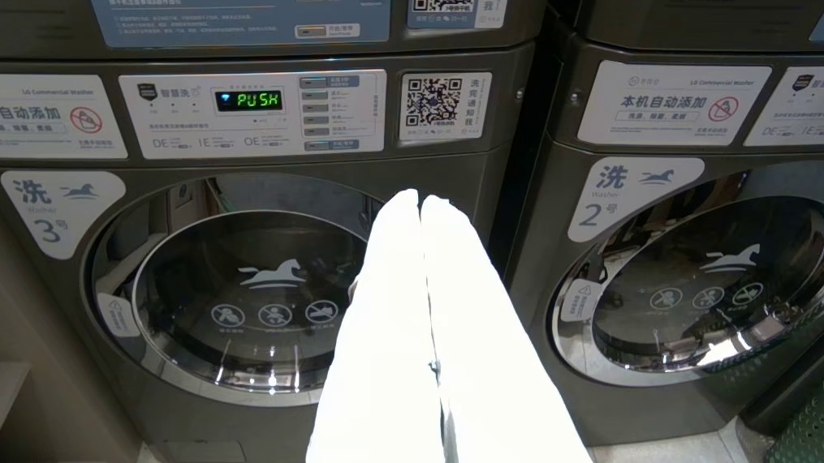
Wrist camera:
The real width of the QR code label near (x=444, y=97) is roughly 9.8 cm.
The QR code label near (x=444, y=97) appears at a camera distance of 60.4 cm.
